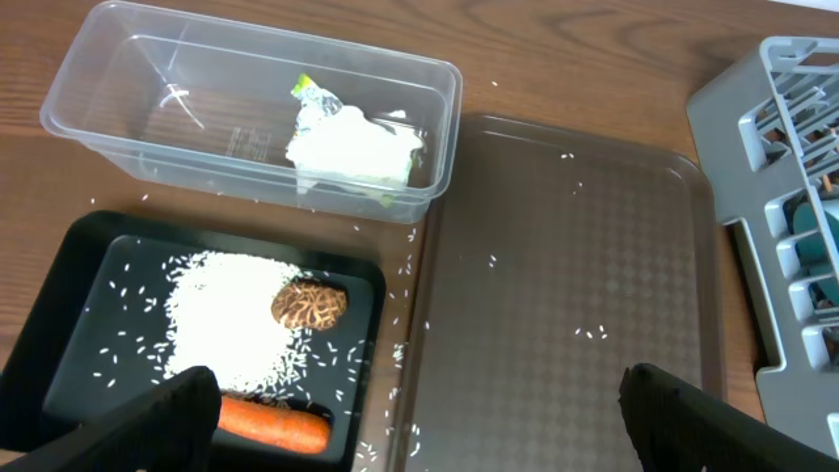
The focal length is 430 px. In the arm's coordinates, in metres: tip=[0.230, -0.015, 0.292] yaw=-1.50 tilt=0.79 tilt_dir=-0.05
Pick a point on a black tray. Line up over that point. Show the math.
Black tray: at (54, 395)
Spot straight below the gripper: (380, 383)
Gap right in the image ≈ -0.265 m
Gap up in the image ≈ -0.012 m
Image right, in the arm's axes = (cos(yaw), sin(yaw)) = (cos(-1.50), sin(-1.50)) = (0.071, -0.997)
Image up, in the arm's axes = (-sin(yaw), cos(yaw)) = (0.997, 0.071)
Move = gap right × image right + gap up × image up = -0.265 × (0.071, -0.997) + (-0.012) × (0.997, 0.071) = (-0.031, 0.263) m
Target = tip + move = (0.230, -0.015) + (-0.031, 0.263) = (0.199, 0.248) m
Distance to move = √((-0.031)² + 0.263²) = 0.265 m
Lined up to begin with (within 0.02 m)? 0.265 ≥ 0.02, so no
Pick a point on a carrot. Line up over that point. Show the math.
Carrot: at (292, 430)
Spot straight below the gripper: (380, 383)
Gap right in the image ≈ -0.068 m
Gap up in the image ≈ -0.036 m
Image right, in the arm's axes = (cos(yaw), sin(yaw)) = (cos(-1.50), sin(-1.50)) = (0.071, -0.997)
Image up, in the arm's axes = (-sin(yaw), cos(yaw)) = (0.997, 0.071)
Move = gap right × image right + gap up × image up = -0.068 × (0.071, -0.997) + (-0.036) × (0.997, 0.071) = (-0.041, 0.065) m
Target = tip + move = (0.230, -0.015) + (-0.041, 0.065) = (0.189, 0.050) m
Distance to move = √((-0.041)² + 0.065²) = 0.077 m
Lined up to begin with (within 0.02 m)? 0.077 ≥ 0.02, so no
